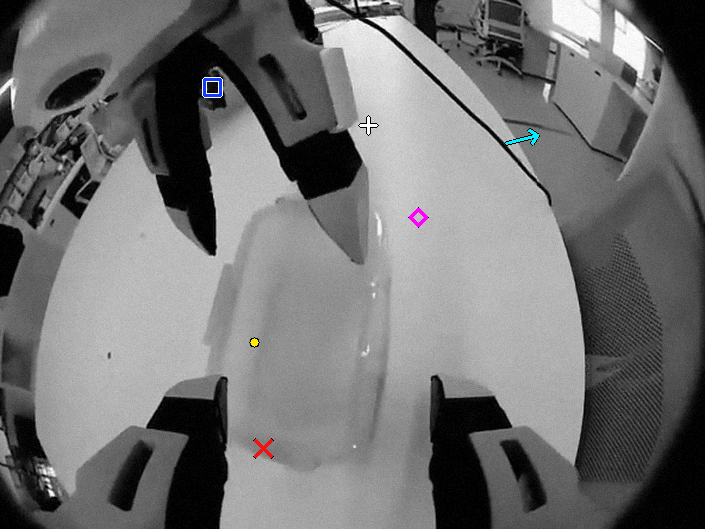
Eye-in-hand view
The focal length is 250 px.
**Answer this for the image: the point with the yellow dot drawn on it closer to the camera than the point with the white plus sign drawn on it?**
Yep

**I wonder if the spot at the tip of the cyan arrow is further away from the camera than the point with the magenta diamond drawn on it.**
Yep

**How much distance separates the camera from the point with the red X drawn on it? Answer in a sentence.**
Its depth is about 17 cm.

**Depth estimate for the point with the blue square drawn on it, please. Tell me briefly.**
38 cm.

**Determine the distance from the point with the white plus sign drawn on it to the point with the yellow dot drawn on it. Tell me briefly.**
Roughly 33 cm.

